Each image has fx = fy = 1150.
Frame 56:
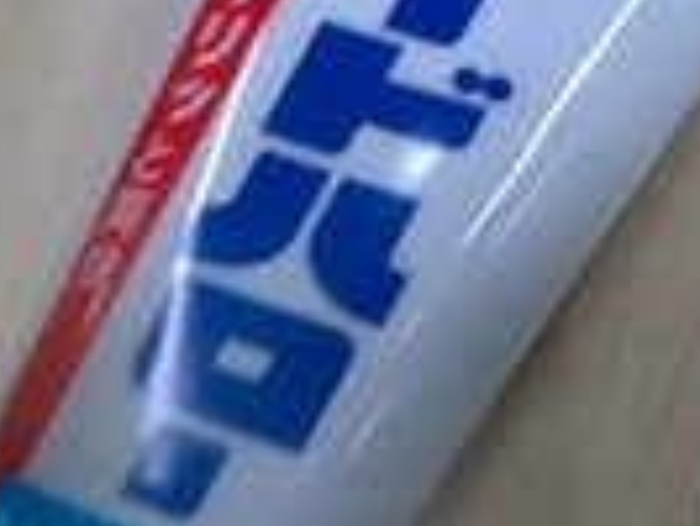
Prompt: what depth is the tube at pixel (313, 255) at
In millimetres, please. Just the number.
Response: 106

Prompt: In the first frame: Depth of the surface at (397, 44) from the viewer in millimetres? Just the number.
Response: 109

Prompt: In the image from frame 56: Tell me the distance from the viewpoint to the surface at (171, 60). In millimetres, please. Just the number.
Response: 113

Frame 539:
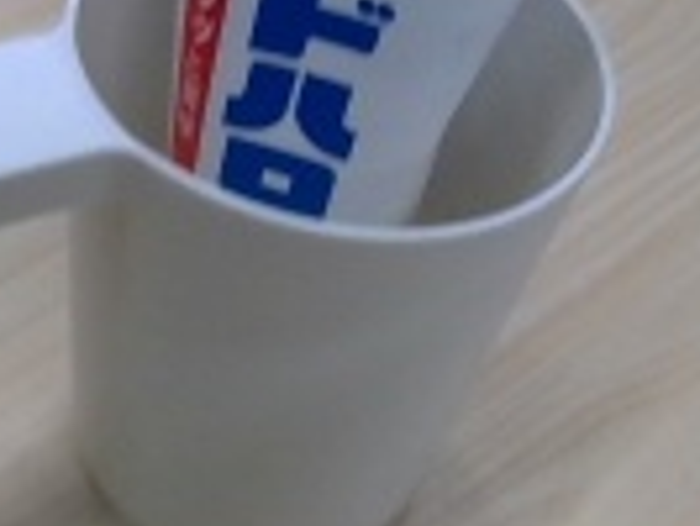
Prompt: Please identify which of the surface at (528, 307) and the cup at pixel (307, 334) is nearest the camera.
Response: cup at pixel (307, 334)

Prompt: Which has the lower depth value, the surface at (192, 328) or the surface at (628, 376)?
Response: surface at (192, 328)

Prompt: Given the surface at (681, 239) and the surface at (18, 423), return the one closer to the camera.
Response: surface at (18, 423)

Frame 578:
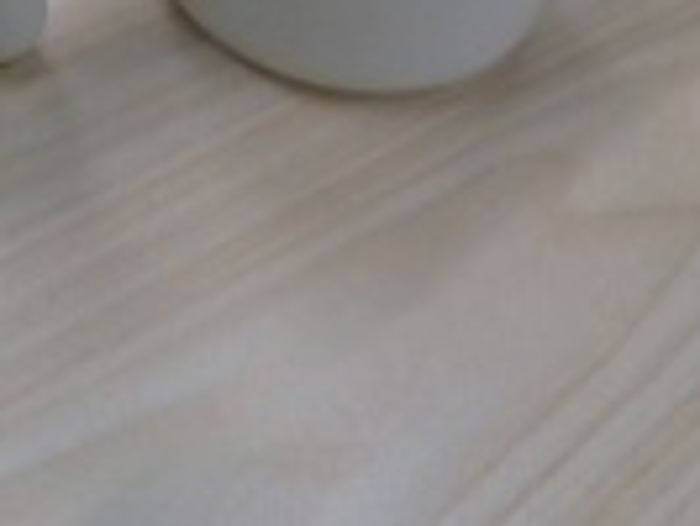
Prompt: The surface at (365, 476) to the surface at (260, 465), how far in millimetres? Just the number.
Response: 14

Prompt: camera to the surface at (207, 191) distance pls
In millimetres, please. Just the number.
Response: 175

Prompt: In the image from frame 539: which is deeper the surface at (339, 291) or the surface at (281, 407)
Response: surface at (281, 407)

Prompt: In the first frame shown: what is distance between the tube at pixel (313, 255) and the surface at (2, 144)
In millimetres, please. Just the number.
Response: 53

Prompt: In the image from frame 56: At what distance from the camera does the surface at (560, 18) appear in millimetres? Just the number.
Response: 109

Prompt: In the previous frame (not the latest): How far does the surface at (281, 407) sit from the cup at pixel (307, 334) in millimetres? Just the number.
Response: 20

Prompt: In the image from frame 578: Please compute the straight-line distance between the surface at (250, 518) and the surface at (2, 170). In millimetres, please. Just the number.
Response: 66

